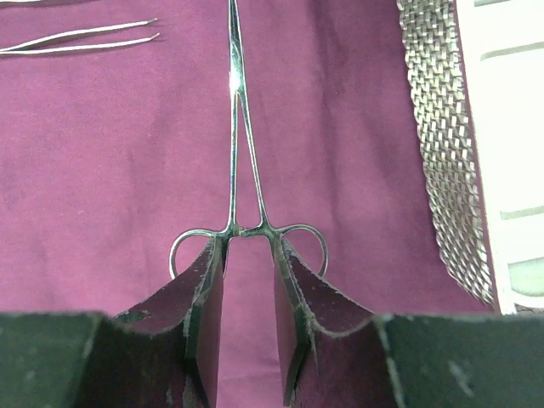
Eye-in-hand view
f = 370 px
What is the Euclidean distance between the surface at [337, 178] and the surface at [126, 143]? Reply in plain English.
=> My estimate is 4.7 inches.
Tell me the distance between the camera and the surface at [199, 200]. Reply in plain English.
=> Estimated at 8.1 inches.
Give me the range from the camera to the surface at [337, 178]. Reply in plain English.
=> I'd estimate 8.3 inches.
